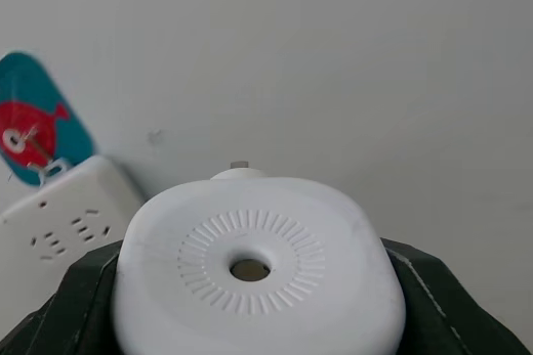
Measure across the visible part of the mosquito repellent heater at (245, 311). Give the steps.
True span ≈ 5.2 cm
Edge pixels: (114, 311), (404, 311)
Span in the image = 404 - 114 = 290 px
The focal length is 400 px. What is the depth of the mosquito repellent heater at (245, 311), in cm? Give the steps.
Depth = focal length · true span / span in the image = 400 · 5.2 / 290 = 7.2 cm
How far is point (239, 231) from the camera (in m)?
0.089
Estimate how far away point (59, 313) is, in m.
0.065
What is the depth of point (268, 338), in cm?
6.6
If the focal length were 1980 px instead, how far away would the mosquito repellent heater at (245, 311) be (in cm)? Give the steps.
Depth = focal length · true span / span in the image = 1980 · 5.2 / 290 = 35.5 cm
